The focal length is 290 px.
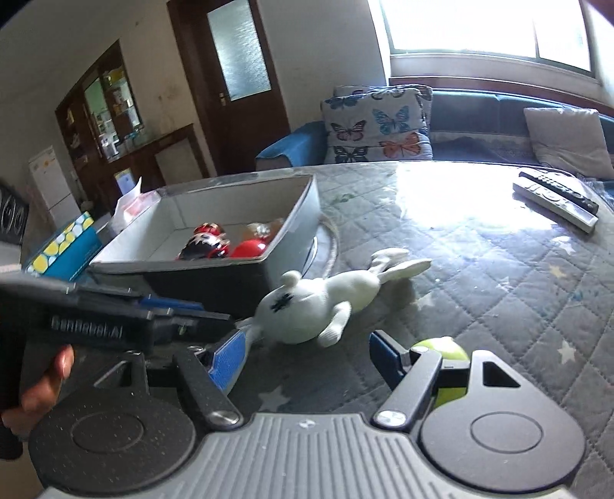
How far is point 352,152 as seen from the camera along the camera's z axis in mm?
1487

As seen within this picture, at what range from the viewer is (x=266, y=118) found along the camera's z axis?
7.111 feet

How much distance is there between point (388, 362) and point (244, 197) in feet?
1.165

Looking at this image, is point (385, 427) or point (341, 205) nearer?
point (385, 427)

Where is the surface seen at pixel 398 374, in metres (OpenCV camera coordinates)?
(0.033, 0.040, 0.095)

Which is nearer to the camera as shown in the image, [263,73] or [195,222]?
[195,222]

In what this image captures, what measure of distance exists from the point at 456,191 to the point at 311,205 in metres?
0.237

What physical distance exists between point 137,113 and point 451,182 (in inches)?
125.00

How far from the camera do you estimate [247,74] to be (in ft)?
7.015

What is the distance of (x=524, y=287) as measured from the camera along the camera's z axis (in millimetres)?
218

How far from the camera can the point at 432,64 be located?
174.1 cm

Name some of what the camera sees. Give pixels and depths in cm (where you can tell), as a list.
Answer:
- tissue pack (134, 200): 52.9 cm
- blue tissue box (61, 250): 41.5 cm
- yellow-green toy (445, 353)
- rabbit (307, 307): 21.0 cm

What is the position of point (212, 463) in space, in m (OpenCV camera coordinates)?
(-0.017, 0.037, 0.041)

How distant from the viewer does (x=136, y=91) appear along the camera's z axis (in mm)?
2164

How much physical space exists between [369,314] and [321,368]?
0.066m

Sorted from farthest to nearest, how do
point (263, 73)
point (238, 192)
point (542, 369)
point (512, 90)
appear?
point (263, 73) → point (512, 90) → point (238, 192) → point (542, 369)

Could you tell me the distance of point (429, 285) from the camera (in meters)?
0.254

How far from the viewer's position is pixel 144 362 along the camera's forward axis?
0.079 m
